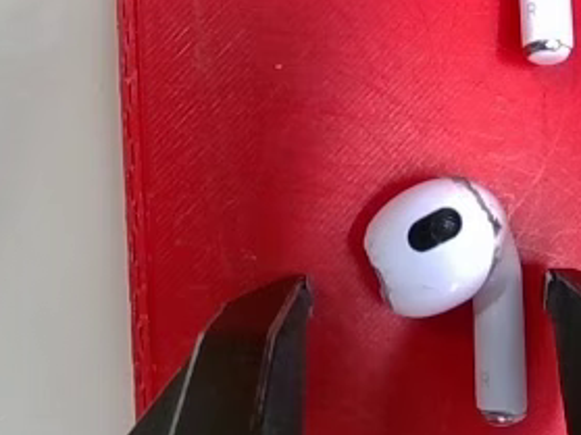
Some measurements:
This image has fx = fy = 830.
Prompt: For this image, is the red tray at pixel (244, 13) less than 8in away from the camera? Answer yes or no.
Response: yes

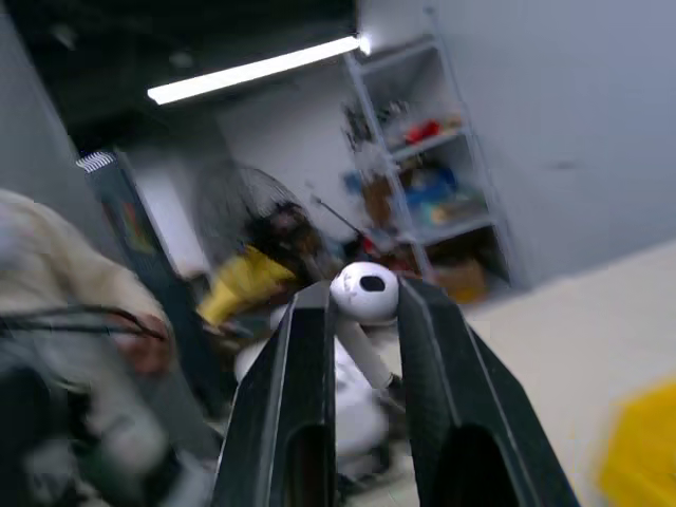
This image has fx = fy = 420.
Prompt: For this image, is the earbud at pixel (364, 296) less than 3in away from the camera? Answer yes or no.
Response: no

